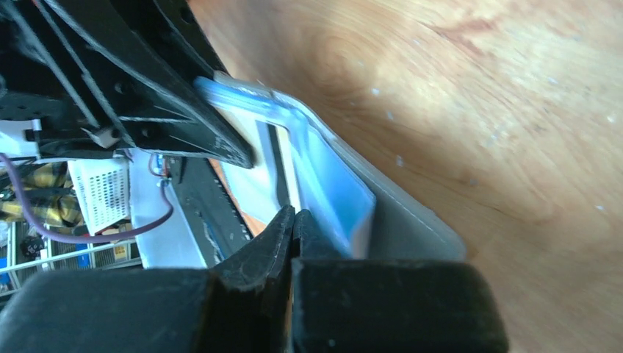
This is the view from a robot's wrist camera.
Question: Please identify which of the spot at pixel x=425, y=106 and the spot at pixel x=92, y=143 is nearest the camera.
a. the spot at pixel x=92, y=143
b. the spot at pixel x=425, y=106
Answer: b

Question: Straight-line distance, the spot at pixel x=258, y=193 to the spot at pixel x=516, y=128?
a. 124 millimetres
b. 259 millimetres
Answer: a

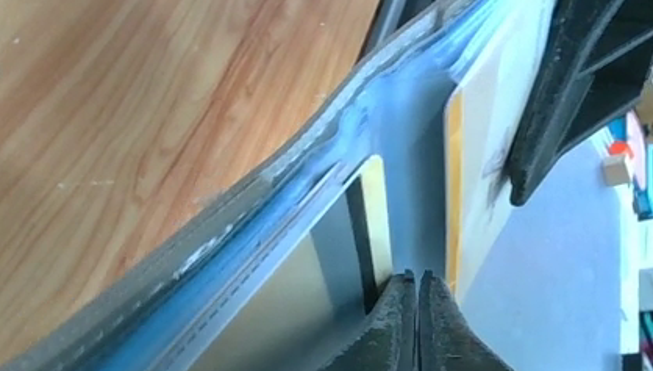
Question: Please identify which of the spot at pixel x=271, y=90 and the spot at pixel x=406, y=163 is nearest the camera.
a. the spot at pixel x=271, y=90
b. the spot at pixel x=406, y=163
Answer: b

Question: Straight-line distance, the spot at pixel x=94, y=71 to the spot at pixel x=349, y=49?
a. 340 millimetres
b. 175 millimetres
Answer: b

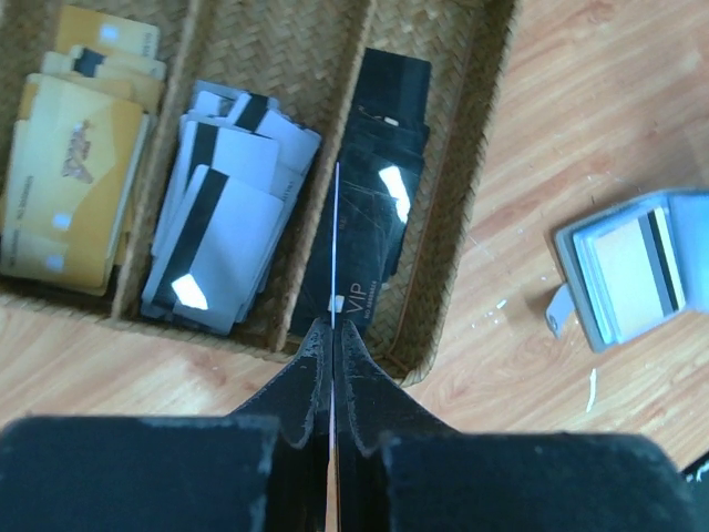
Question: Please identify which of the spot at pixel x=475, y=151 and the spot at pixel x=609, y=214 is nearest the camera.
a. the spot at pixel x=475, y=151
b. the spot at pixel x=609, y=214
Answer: a

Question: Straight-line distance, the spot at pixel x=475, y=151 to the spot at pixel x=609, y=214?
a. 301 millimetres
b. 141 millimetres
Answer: b

